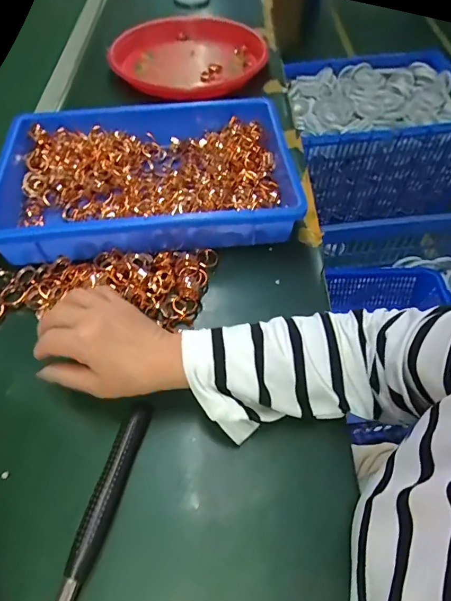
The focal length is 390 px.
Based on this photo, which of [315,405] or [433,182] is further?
[433,182]

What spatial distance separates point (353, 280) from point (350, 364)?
0.717 meters

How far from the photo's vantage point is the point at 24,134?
53.2 centimetres

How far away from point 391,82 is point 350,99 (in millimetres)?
183

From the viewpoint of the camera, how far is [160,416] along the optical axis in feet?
1.239

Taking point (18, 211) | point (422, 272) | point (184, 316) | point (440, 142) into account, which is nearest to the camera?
point (184, 316)

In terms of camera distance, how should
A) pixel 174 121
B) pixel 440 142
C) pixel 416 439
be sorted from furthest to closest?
pixel 440 142 > pixel 174 121 > pixel 416 439

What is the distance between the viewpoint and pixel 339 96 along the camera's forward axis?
121.3 centimetres

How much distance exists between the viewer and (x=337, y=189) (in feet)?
4.429

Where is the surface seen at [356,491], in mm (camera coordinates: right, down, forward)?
(112, 163, 337)

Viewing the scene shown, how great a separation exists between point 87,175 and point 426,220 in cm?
86.6

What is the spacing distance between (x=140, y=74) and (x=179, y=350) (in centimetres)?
56.3

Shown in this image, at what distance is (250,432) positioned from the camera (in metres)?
0.357

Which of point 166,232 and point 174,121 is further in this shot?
point 174,121

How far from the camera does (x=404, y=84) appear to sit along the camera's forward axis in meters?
1.213

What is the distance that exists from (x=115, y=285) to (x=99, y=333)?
128mm

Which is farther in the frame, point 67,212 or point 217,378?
point 67,212

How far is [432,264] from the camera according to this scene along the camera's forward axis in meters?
1.095

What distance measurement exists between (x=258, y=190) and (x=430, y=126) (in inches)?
46.34

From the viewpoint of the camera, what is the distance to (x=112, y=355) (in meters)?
0.322

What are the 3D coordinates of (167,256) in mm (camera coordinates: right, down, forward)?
(-69, -53, 469)

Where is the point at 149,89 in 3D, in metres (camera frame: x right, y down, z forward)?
(-0.124, -0.345, 0.642)

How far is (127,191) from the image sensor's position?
51.8 centimetres
